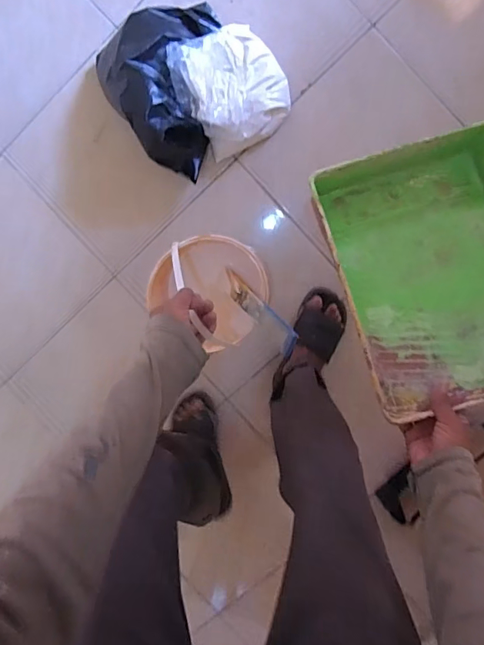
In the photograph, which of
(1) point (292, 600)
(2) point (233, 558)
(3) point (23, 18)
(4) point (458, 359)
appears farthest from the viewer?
(2) point (233, 558)

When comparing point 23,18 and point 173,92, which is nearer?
point 173,92

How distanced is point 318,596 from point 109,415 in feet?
1.110

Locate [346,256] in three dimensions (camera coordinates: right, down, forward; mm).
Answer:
(150, -98, 657)

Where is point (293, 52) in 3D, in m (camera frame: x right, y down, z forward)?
(0.114, -0.603, 0.970)

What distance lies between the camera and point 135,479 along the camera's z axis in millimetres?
440

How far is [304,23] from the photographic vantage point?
956 millimetres

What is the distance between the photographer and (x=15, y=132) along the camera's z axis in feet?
3.457

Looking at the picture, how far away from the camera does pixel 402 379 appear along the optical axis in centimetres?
63.5

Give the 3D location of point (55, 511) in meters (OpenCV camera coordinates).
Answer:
(-0.145, 0.144, 0.362)

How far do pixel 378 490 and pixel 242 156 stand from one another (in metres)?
0.849

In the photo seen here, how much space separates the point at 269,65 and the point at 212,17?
17.0cm

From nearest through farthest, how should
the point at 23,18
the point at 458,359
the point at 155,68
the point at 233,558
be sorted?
the point at 458,359 → the point at 155,68 → the point at 23,18 → the point at 233,558

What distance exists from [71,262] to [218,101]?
1.731 ft

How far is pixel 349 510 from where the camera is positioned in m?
0.586

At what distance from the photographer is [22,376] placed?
46.30 inches

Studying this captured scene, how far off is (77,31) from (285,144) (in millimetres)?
553

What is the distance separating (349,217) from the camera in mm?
702

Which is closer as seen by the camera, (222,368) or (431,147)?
(431,147)

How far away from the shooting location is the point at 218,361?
113.7 centimetres

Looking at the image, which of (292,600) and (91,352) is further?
(91,352)

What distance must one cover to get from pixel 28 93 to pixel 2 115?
3.27 inches

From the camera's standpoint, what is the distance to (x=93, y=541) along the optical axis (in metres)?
0.388
